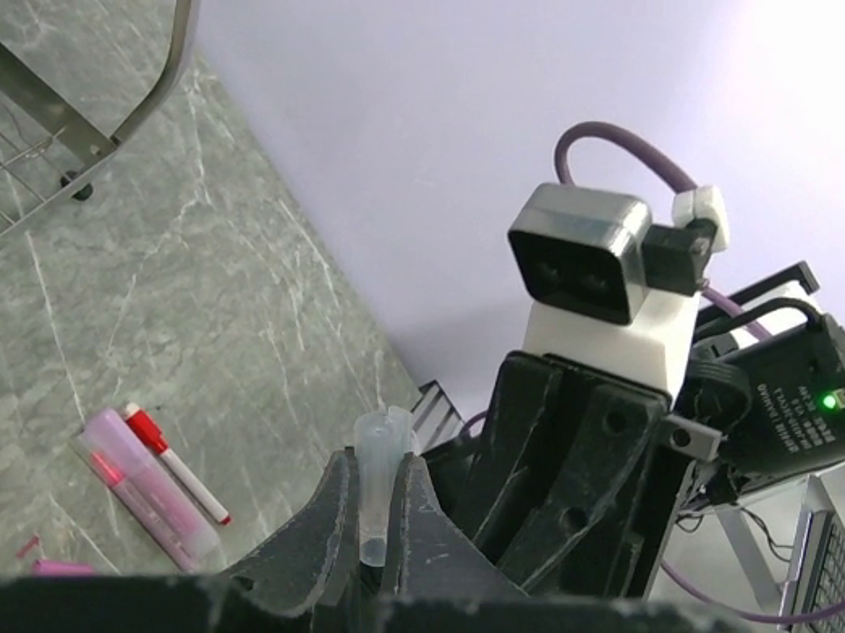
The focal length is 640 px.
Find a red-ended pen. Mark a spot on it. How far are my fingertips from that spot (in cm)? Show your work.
Where the fingertips would meet: pixel (387, 468), depth ≈ 14.9 cm
Red-ended pen: pixel (140, 421), depth ≈ 44.1 cm
Ahead = object depth - fingertip depth = 44.1 - 14.9 = 29.2 cm
Right of the fingertips ≈ -18.4 cm
Down from the fingertips ≈ 0.3 cm
Straight-line distance = sqrt(ahead^2 + right^2 + down^2) = sqrt(29.2^2 + (-18.4)^2 + 0.3^2) = 34.5 cm
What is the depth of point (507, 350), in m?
0.859
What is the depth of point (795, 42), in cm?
64.6
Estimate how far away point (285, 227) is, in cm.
76.3
